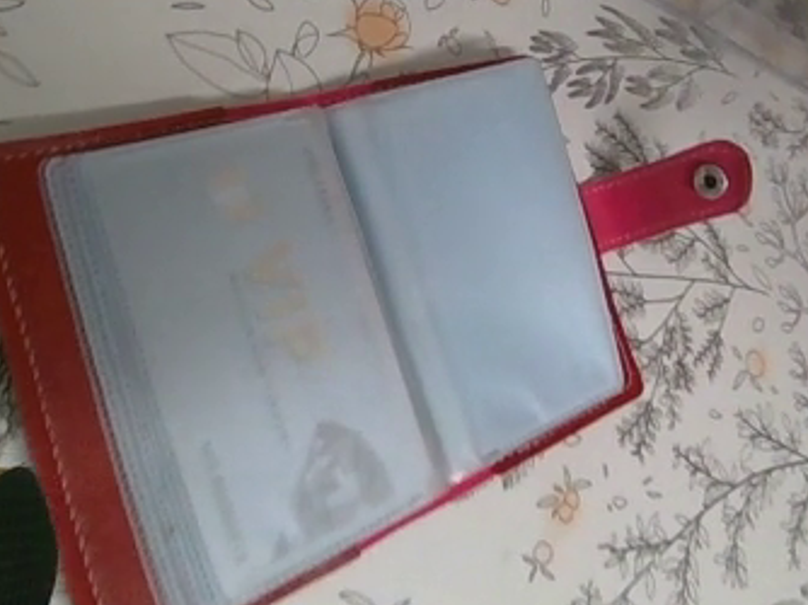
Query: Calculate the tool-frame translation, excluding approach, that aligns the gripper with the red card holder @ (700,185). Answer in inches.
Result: right: 2.5 inches, then down: 2.0 inches
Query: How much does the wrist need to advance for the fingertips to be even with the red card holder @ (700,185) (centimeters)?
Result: 17.0 centimeters
